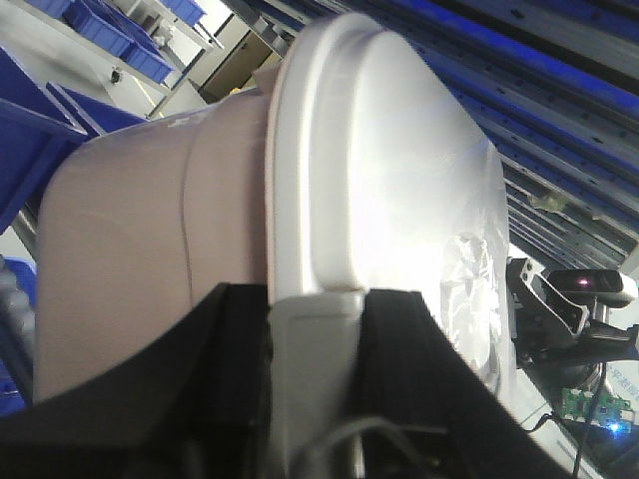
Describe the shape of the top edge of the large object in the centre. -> Rounded and curved
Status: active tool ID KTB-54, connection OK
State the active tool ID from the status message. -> KTB-54
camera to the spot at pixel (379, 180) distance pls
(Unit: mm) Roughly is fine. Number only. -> 167
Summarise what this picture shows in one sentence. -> A large pale object with a smooth surface fills the middle of the view above dark gripper parts, with blue bins and blue racking in the background and a black mechanical device at the right.
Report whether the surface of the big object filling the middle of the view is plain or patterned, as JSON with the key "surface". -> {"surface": "plain"}
